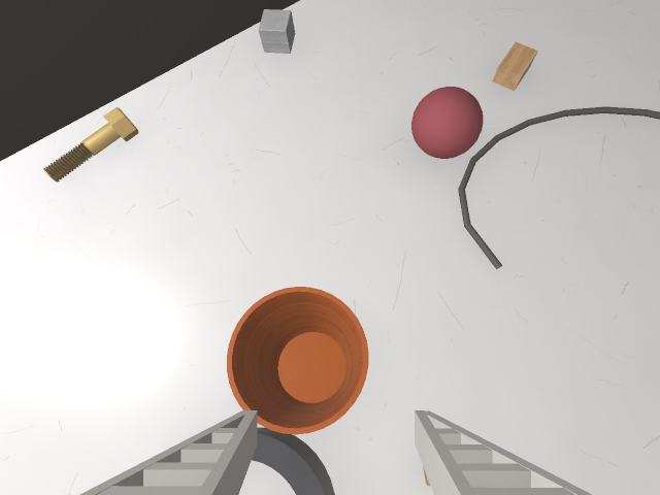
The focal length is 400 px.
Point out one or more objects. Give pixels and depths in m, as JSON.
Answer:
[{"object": "cube", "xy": [276, 31], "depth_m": 0.384}, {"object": "cup", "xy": [297, 360], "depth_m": 0.296}, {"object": "ball", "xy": [447, 122], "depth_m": 0.305}, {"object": "block", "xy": [515, 66], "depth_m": 0.359}, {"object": "bolt", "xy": [93, 144], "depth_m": 0.362}]

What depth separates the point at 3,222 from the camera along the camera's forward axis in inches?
14.19

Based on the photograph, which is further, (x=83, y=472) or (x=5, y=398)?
(x=5, y=398)

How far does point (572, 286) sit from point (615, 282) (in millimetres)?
32

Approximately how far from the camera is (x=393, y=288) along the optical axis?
31.4cm

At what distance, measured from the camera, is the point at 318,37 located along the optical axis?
41.3 cm

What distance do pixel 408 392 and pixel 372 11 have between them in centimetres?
37.5

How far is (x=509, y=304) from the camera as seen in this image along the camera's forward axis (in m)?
0.303

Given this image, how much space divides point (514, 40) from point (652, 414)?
1.117 ft

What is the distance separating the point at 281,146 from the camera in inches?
14.51

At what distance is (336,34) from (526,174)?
23.6 centimetres

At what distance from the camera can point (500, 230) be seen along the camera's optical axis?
1.066 feet

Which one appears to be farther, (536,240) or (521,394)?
(536,240)

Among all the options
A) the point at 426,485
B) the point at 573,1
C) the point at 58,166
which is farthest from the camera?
the point at 573,1

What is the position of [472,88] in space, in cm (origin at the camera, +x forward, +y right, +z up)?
(37.7, 13.4, 15.0)

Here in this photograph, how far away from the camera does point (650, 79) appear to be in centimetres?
36.7

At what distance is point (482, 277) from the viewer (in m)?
0.312

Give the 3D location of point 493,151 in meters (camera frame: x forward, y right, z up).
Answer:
(0.352, 0.143, 0.084)
